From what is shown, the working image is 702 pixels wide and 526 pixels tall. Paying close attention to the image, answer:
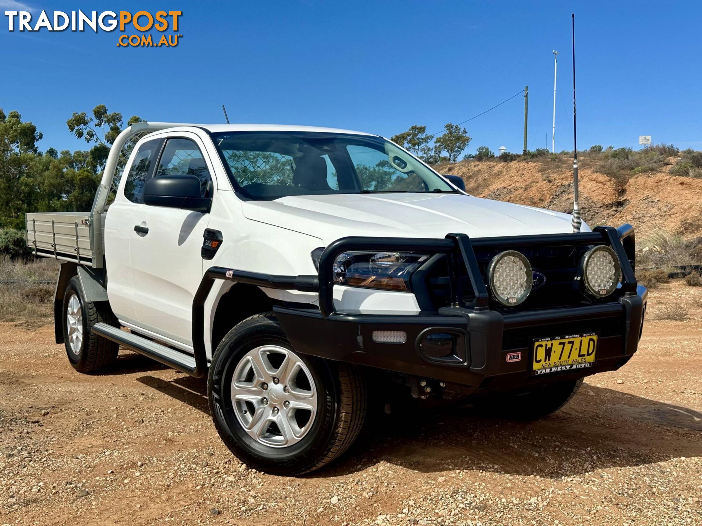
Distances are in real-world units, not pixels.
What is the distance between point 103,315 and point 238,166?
238 centimetres

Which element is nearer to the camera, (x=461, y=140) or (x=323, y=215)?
(x=323, y=215)

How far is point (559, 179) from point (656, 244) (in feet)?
46.7

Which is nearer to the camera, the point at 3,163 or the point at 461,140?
the point at 3,163

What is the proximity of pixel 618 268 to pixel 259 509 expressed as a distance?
2.19 metres

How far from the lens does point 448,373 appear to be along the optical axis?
125 inches

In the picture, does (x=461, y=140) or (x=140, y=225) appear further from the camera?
(x=461, y=140)

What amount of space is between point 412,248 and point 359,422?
3.14 feet

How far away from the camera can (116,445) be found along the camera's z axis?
4.32 metres

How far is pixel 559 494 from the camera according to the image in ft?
11.0

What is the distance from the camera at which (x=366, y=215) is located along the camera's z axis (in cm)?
363

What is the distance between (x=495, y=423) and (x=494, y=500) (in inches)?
53.0

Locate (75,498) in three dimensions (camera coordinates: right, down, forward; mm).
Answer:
(-1394, 1194, 3508)

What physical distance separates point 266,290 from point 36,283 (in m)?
10.7

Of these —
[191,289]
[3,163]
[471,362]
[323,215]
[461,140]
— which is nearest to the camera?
[471,362]

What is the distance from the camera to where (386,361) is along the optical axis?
3.24m

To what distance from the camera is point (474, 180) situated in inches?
1490

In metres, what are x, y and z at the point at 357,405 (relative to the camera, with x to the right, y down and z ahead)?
(0.03, 0.71, 3.47)

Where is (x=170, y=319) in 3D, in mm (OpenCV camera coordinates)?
(-1224, 380, 4688)

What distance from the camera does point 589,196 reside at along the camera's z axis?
2777cm

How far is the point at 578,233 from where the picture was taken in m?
3.67

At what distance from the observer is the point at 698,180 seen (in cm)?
2503

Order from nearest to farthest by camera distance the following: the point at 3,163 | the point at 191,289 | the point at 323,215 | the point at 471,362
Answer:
the point at 471,362 < the point at 323,215 < the point at 191,289 < the point at 3,163
